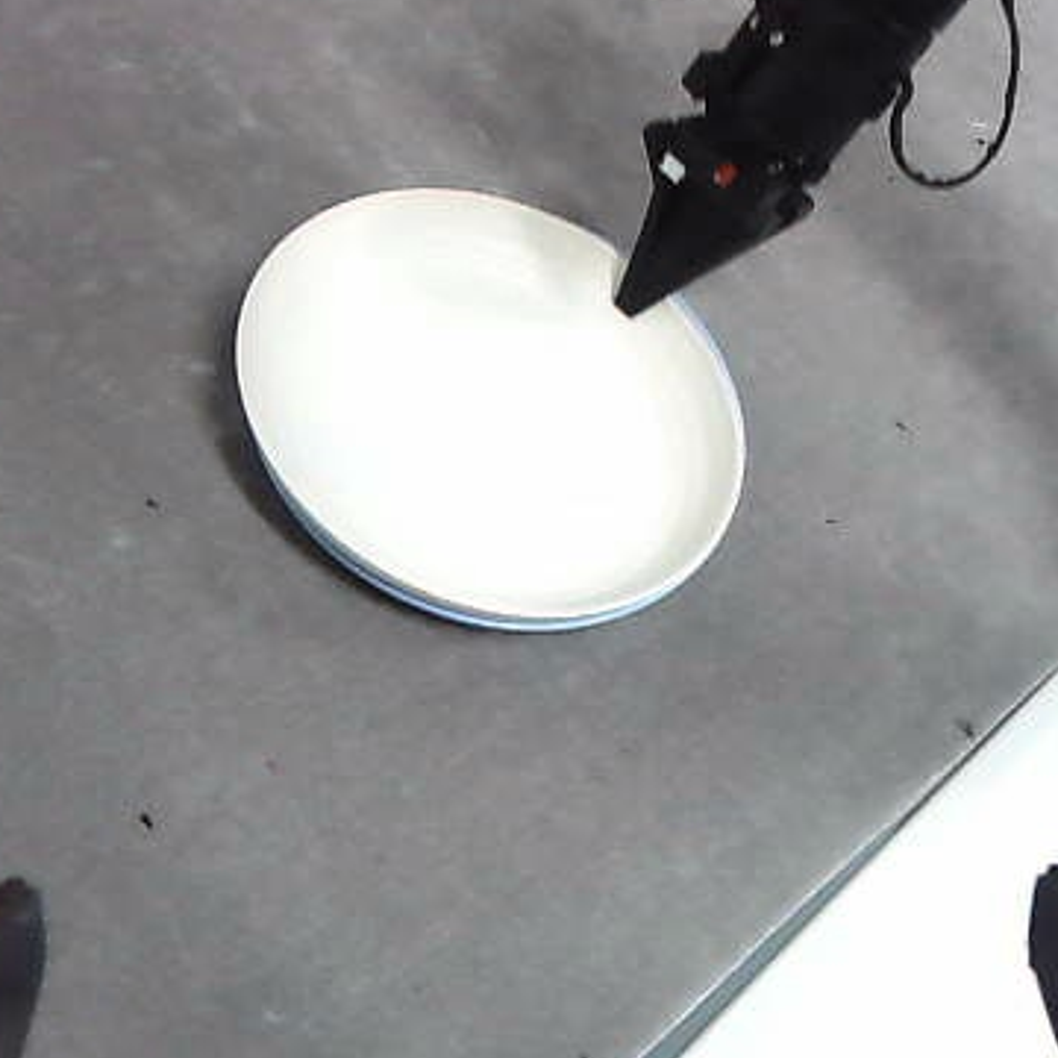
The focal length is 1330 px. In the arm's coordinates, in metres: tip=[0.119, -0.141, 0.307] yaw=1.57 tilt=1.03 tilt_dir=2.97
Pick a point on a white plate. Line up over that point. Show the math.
White plate: at (509, 454)
Going straight down, the gripper lands: below the picture
Offset right in the picture ~ 0.062 m
Offset up in the picture ~ 0.316 m
Picture right, in the arm's axes = (cos(yaw), sin(yaw)) = (cos(1.57), sin(1.57)) = (0.001, 1.000)
Picture up, in the arm's axes = (-sin(yaw), cos(yaw)) = (-1.000, 0.001)
Move = offset right * picture right + offset up * picture up = 0.062 * (0.001, 1.000) + 0.316 * (-1.000, 0.001) = (-0.316, 0.062) m
Goal = tip + move = (0.119, -0.141) + (-0.316, 0.062) = (-0.197, -0.079) m
Length of the move = sqrt((-0.316)**2 + 0.062**2) = 0.322 m
Lined up already (within 0.02 m)? 0.322 >= 0.02, so no
